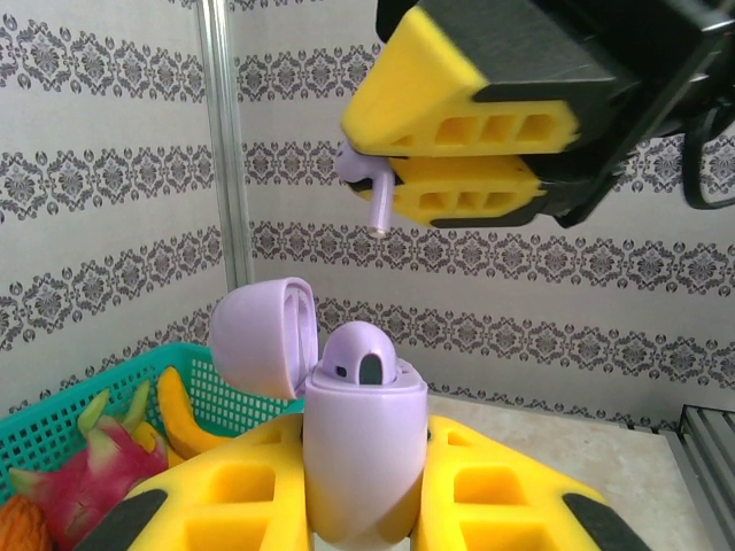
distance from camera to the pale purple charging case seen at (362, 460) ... 6.6 centimeters
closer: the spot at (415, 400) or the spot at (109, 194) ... The spot at (415, 400)
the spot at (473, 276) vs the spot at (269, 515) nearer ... The spot at (269, 515)
